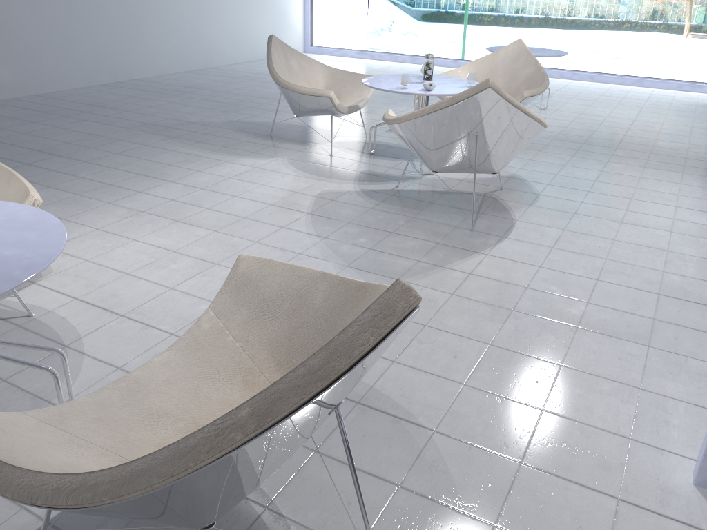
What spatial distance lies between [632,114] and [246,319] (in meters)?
5.75

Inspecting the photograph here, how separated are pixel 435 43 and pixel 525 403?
32.0 feet

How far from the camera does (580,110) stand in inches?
247

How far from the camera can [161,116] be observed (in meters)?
5.39

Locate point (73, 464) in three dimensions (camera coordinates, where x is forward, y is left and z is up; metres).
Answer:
(1.10, 0.50, -0.36)

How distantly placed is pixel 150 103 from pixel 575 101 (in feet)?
14.8

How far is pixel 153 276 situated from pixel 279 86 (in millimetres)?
2164

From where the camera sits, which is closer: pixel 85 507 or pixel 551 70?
pixel 85 507

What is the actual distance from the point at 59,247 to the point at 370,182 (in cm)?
251

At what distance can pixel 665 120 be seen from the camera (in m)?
5.96

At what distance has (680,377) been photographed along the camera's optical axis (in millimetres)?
2046

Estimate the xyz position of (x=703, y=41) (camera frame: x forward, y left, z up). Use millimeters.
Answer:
(8763, -5005, 3197)

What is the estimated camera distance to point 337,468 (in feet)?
5.30

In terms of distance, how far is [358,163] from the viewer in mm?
4250

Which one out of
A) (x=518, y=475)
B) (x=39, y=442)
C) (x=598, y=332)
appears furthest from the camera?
(x=598, y=332)

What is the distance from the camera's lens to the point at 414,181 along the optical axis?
3904mm

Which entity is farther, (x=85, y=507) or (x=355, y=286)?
(x=355, y=286)

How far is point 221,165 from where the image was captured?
408 cm

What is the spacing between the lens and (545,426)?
1794 millimetres

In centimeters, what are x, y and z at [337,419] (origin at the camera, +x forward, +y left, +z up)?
(112, 3, -28)

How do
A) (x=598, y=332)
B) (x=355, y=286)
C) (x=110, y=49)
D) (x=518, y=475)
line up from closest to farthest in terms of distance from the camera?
(x=355, y=286), (x=518, y=475), (x=598, y=332), (x=110, y=49)

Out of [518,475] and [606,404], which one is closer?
[518,475]

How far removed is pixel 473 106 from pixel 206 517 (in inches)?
93.8
